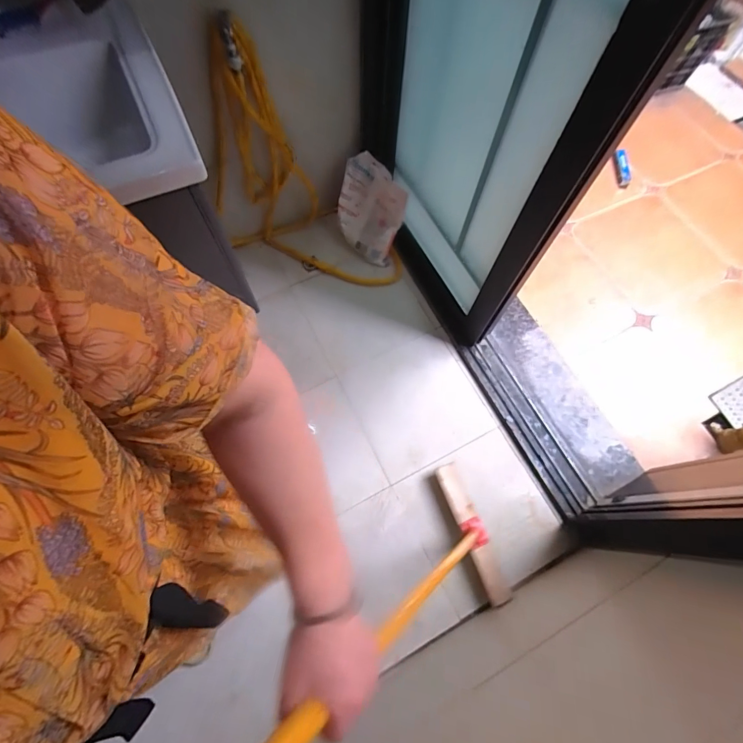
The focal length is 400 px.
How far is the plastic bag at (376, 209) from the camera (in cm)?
141.9
